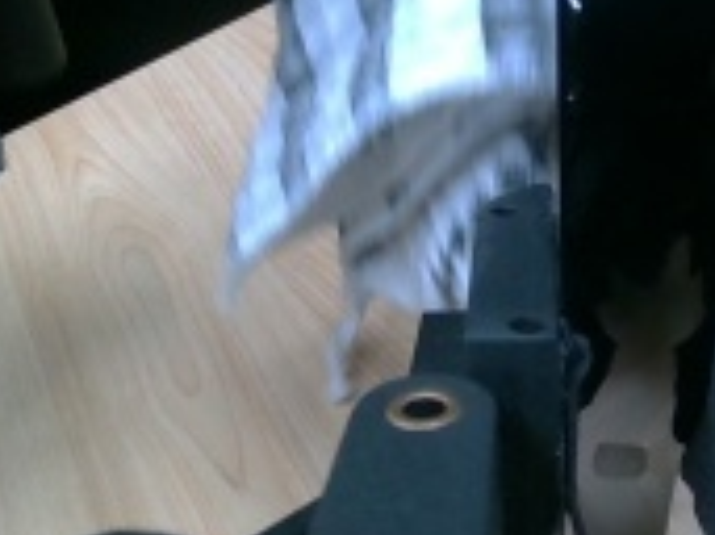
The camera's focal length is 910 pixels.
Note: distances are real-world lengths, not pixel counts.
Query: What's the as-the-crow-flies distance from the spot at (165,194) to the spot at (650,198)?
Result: 38.2 cm.
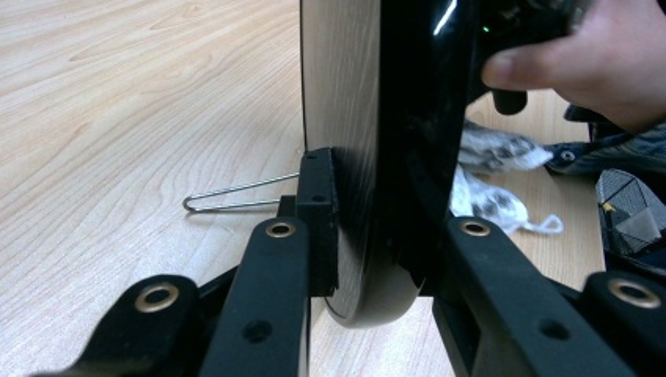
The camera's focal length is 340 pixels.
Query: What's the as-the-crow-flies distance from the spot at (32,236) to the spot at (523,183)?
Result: 33.0 cm.
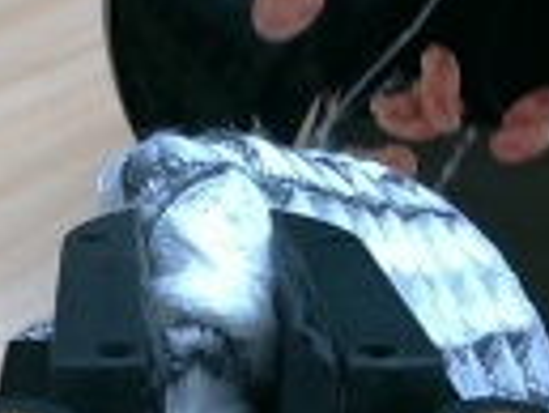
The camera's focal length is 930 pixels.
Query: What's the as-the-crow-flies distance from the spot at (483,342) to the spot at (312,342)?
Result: 4.5 cm.
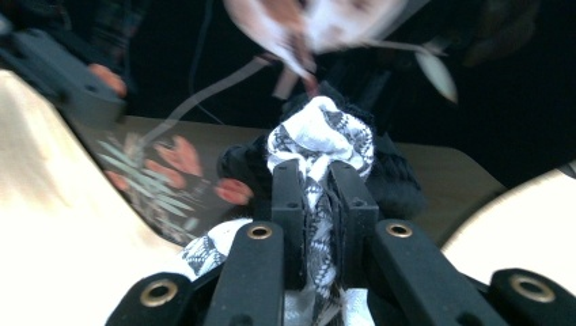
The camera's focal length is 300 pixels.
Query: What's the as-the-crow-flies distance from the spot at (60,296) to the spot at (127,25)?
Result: 16.3 cm.
